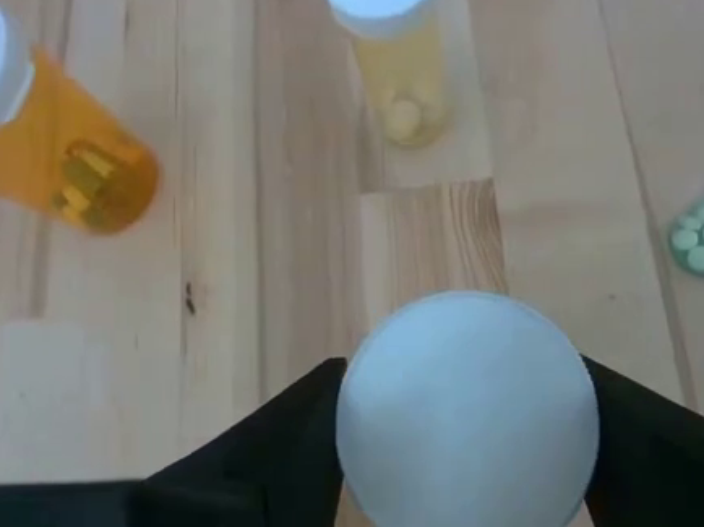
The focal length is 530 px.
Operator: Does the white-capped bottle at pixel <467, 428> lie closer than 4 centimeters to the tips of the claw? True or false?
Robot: True
